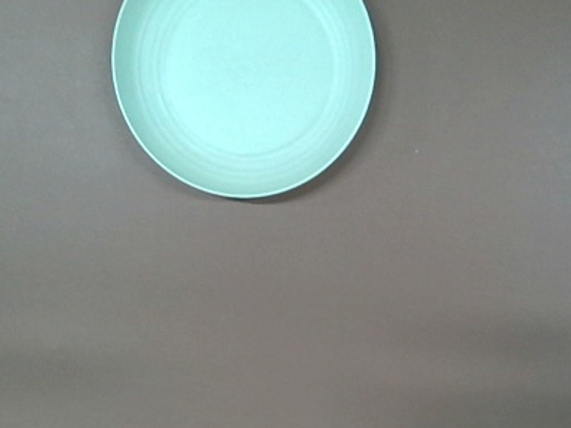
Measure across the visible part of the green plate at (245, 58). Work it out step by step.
Physical size ~ 22.9 cm
Opposite edges: (111, 60), (377, 60)
Size in the image = 377 - 111 = 266 px
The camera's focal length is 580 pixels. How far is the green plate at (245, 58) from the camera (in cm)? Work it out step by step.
Depth = focal length * physical size / size in the image = 580 * 22.9 / 266 = 49.9 cm
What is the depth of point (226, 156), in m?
0.518
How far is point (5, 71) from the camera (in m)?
0.521
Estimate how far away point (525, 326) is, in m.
0.536
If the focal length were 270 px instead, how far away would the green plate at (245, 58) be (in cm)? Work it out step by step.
Depth = focal length * physical size / size in the image = 270 * 22.9 / 266 = 23.2 cm
